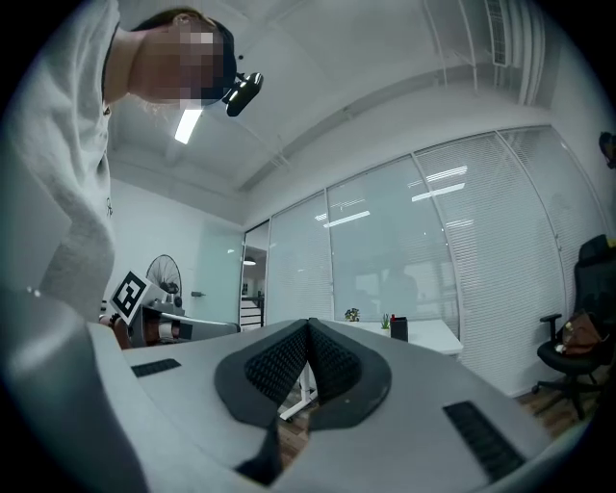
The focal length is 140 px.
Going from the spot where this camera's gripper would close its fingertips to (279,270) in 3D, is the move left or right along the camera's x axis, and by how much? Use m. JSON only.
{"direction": "left", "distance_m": 0.405}

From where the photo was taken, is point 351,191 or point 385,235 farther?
point 351,191

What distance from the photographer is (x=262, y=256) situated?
2698 mm

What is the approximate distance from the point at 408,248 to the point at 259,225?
2371 millimetres

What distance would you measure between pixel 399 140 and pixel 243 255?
10.235ft

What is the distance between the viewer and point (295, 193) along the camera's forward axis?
82.95 inches

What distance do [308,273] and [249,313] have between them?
1751 millimetres

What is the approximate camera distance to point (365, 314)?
1183 mm

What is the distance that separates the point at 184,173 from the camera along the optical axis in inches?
83.13

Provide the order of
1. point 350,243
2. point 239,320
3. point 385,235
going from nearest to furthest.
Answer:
point 385,235 < point 350,243 < point 239,320

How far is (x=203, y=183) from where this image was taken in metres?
2.397

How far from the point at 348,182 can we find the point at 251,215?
2029mm

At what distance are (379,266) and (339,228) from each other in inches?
22.98

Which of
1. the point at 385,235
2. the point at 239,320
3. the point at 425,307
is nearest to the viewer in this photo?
the point at 425,307

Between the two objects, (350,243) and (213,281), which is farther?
(213,281)

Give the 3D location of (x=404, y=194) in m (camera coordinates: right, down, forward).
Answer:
(0.897, -0.509, 1.181)

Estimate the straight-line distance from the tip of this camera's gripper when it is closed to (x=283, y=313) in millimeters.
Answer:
1837

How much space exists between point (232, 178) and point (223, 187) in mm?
274

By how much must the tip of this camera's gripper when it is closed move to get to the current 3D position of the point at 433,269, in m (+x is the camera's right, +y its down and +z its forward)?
(0.977, 0.112, 0.822)

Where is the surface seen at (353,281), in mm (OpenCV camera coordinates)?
(416, 317, 1319)

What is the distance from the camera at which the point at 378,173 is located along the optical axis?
4.548 ft

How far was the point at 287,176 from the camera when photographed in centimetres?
236.7

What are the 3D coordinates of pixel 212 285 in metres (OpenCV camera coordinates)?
(-1.663, 0.641, 2.175)

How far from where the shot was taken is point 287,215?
84.40 inches

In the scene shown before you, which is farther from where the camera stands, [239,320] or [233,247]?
[233,247]

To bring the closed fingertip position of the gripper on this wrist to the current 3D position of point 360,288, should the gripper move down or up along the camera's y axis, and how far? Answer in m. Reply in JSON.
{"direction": "down", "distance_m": 0.318}

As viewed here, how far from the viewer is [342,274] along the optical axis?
4.607 ft
